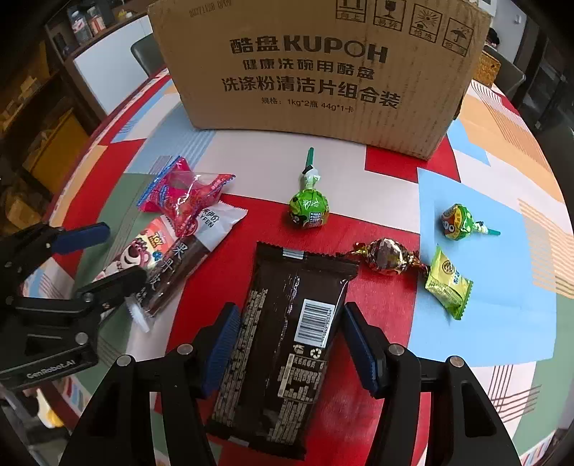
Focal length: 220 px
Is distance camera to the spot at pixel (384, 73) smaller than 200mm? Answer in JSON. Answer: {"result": true}
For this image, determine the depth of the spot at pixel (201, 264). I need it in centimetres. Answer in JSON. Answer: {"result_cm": 14.1}
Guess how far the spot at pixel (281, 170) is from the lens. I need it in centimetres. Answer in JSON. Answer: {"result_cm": 16.5}
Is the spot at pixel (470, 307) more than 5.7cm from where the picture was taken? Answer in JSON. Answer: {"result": true}
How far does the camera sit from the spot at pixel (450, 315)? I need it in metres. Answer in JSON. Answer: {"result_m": 0.115}
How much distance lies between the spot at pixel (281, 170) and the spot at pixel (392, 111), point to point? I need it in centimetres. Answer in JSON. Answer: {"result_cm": 9.8}
